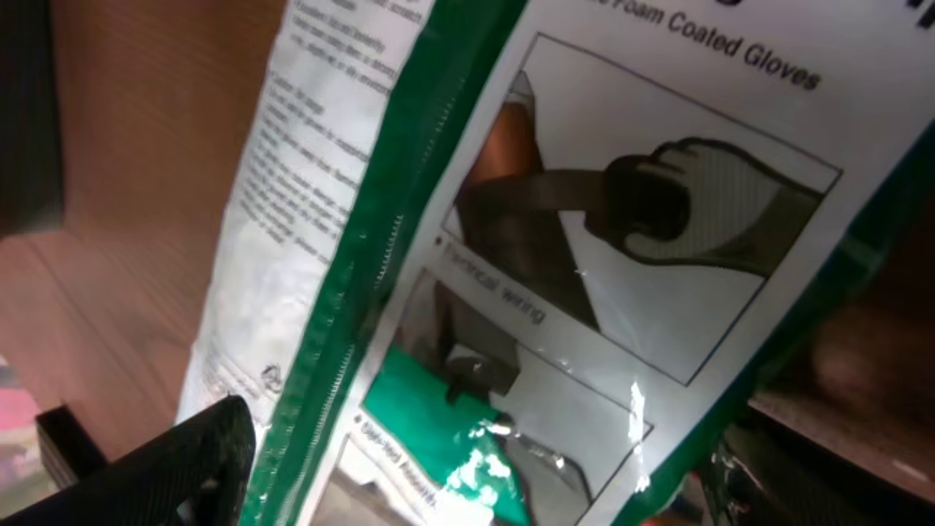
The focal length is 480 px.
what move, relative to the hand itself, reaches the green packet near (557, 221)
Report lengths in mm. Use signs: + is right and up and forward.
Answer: +16, +43, +5
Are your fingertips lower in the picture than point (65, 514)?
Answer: no
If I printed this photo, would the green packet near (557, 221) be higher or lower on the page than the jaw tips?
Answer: higher
